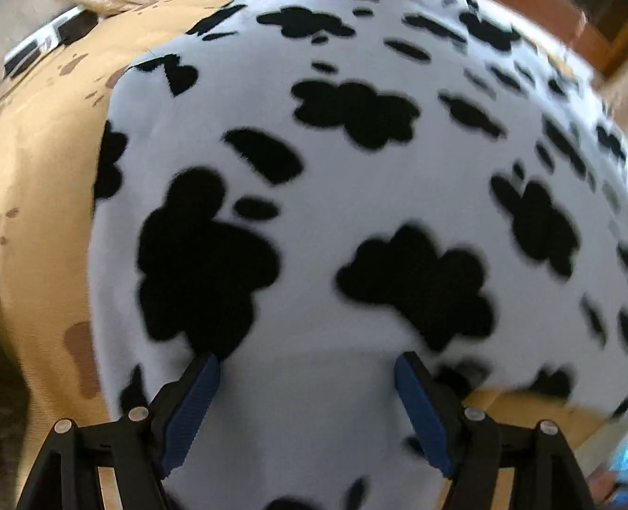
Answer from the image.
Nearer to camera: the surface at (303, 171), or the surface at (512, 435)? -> The surface at (512, 435).
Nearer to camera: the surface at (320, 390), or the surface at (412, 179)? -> The surface at (320, 390).
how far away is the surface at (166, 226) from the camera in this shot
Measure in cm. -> 12.6 cm.
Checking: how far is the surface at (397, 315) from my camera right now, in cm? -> 12.4 cm.
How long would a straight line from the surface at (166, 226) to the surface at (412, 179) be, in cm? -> 12.7 cm.
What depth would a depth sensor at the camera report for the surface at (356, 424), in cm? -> 11.0 cm.
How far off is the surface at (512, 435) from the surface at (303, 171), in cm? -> 14.1 cm.
